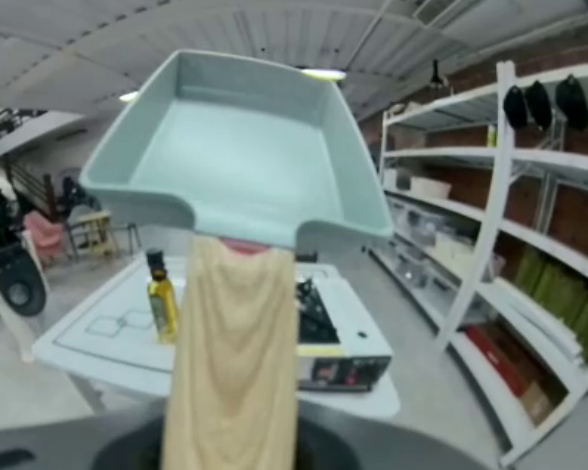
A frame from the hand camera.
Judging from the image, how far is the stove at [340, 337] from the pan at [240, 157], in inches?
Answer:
Around 13.3 in
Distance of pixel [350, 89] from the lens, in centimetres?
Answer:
Around 438.7 cm
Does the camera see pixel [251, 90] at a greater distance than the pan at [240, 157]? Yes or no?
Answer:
Yes
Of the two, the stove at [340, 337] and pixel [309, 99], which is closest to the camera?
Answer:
Pixel [309, 99]
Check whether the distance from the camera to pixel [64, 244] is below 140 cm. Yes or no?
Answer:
No
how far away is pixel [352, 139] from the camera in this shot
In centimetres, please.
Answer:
Around 16.8 cm
